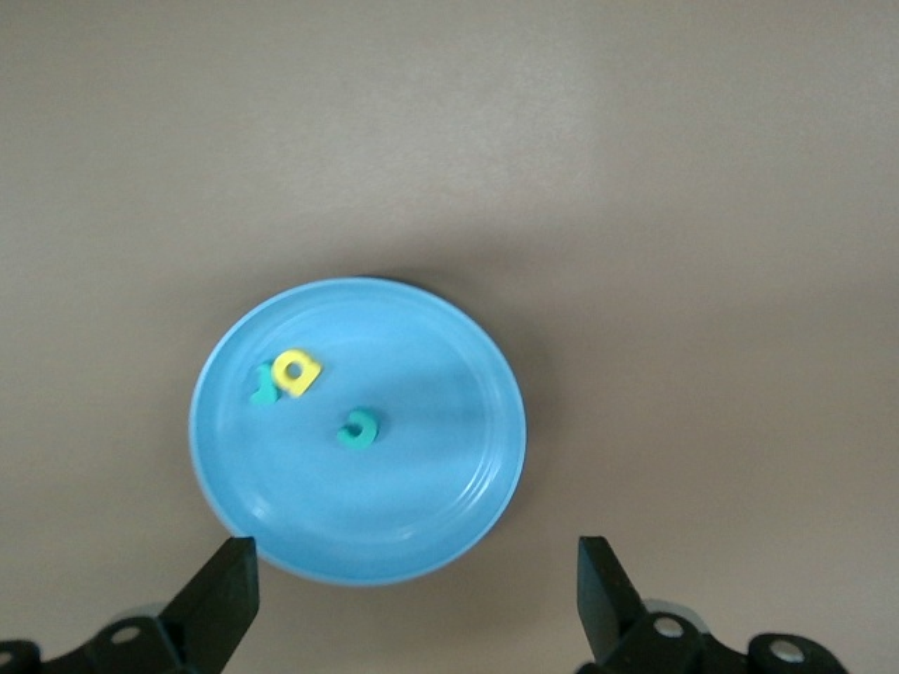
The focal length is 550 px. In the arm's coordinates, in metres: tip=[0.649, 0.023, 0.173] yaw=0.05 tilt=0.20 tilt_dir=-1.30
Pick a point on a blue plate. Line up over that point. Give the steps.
Blue plate: at (342, 506)
Spot straight below the gripper: (423, 363)
Error right in the image ≈ -0.057 m
Error up in the image ≈ -0.095 m
Image right, in the arm's axes = (cos(yaw), sin(yaw)) = (cos(0.05), sin(0.05)) = (0.999, 0.050)
Image up, in the arm's axes = (-sin(yaw), cos(yaw)) = (-0.050, 0.999)
Move = error right × image right + error up × image up = -0.057 × (0.999, 0.050) + (-0.095) × (-0.050, 0.999) = (-0.052, -0.098) m
New position = tip + move = (0.649, 0.023) + (-0.052, -0.098) = (0.597, -0.075) m
Length of the move = √((-0.052)² + (-0.098)²) = 0.111 m
Lined up before moving (within 0.02 m)? 0.111 ≥ 0.02, so no
